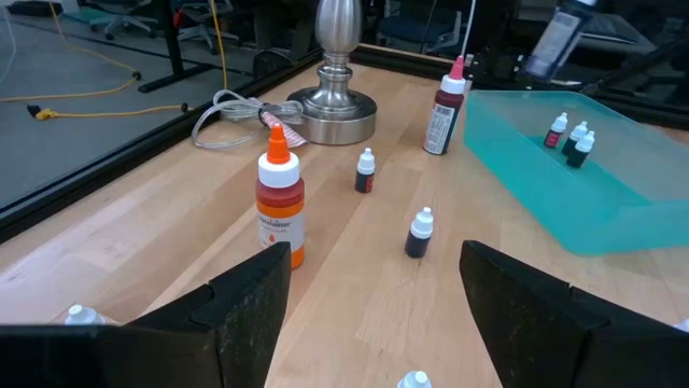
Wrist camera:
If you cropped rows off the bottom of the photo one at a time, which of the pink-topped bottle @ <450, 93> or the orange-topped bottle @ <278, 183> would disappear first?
The orange-topped bottle
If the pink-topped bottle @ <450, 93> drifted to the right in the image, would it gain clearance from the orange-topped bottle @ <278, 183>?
Yes
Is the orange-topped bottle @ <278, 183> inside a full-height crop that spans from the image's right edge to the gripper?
No
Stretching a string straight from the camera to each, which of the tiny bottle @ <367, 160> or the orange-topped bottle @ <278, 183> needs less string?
The orange-topped bottle
